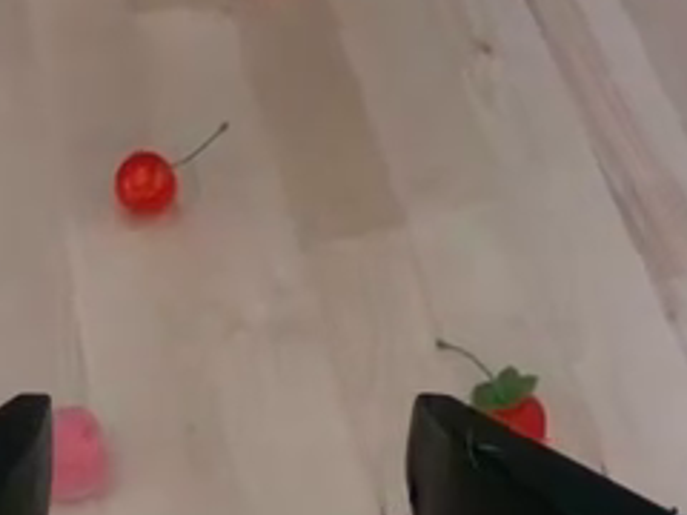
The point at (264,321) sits three hundred sixty-nine millimetres from the camera.
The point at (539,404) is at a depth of three hundred sixty-two millimetres.
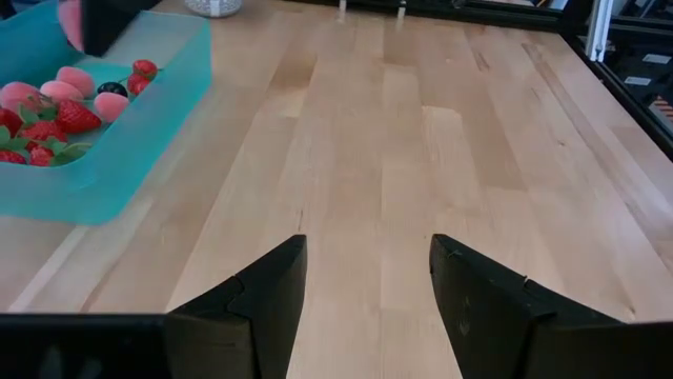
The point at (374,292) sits two hundred forty millimetres from the camera.
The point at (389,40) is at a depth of five hundred forty-one millimetres.
